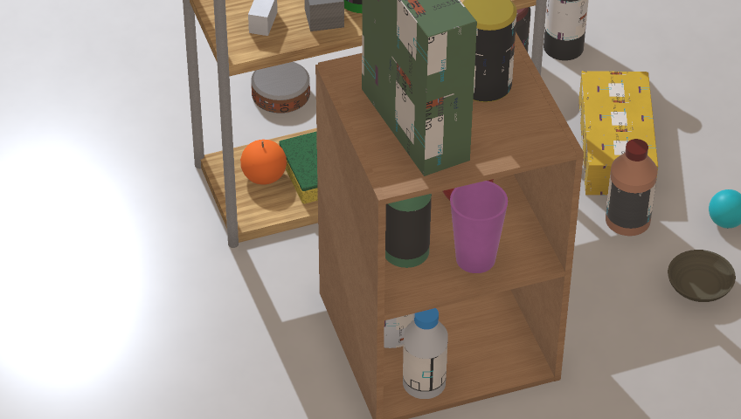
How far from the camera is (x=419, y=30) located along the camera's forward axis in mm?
2444

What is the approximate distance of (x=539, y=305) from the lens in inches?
113.81

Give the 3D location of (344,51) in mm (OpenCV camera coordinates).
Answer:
(-38, -234, 3344)

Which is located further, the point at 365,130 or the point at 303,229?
the point at 303,229

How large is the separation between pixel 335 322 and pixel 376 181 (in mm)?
421

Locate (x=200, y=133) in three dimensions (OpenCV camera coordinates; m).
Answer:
(-0.236, -0.105, 3.125)

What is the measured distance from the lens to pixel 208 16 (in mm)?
2904

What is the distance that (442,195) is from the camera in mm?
2842

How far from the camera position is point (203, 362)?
2924mm

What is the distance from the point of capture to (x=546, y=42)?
3330mm

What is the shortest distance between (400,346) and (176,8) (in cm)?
75.8

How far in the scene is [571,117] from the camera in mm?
3248

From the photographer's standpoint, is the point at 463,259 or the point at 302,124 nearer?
the point at 463,259

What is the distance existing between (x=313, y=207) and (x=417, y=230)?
0.407 metres

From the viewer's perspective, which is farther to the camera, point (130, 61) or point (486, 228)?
point (130, 61)

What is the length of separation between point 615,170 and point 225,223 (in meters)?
0.539

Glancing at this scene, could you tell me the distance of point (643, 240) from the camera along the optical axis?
307.9 centimetres
